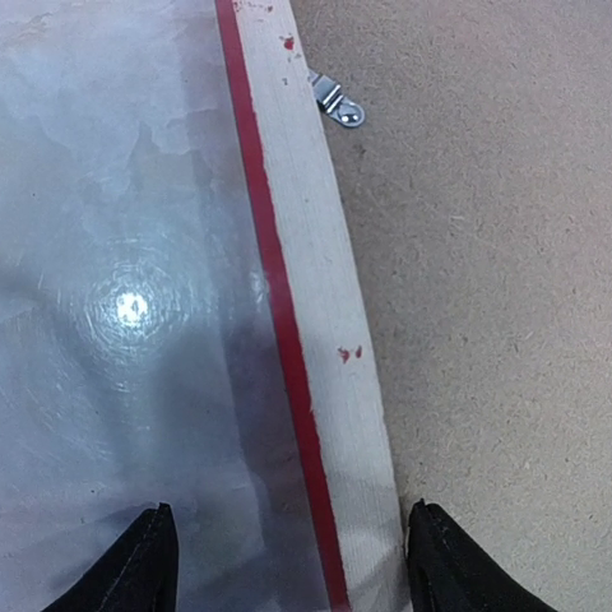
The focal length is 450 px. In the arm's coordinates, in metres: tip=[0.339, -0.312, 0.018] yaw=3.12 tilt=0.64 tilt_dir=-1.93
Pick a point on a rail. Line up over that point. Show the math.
Rail: at (323, 319)
Going straight down, the gripper lands at: (281, 517)
Offset right in the picture ~ 0.008 m
Offset up in the picture ~ 0.048 m
Picture right, in the arm's axes = (cos(yaw), sin(yaw)) = (cos(3.12), sin(3.12)) = (-1.000, 0.022)
Picture up, in the arm's axes = (-sin(yaw), cos(yaw)) = (-0.022, -1.000)
Move = offset right * picture right + offset up * picture up = 0.008 * (-1.000, 0.022) + 0.048 * (-0.022, -1.000) = (-0.009, -0.048) m
Target = tip + move = (0.339, -0.312) + (-0.009, -0.048) = (0.330, -0.360) m
Distance to move = sqrt((-0.009)**2 + (-0.048)**2) = 0.049 m
Already lined up (within 0.02 m)? 0.049 >= 0.02, so no
